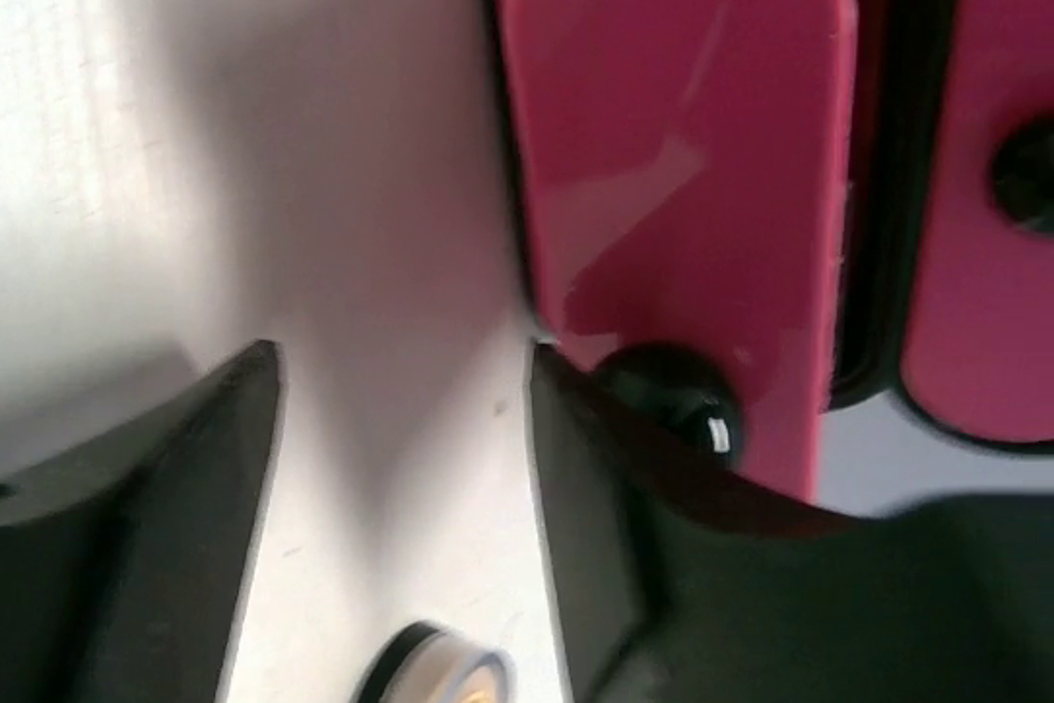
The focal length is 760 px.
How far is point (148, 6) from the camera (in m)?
0.138
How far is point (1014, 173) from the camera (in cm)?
17.5
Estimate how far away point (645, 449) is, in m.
0.093
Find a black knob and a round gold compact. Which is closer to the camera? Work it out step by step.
Black knob: at (1021, 173), depth ≈ 17.3 cm
Round gold compact: at (429, 680), depth ≈ 22.8 cm
Depths: 17.3 < 22.8
Closer: black knob
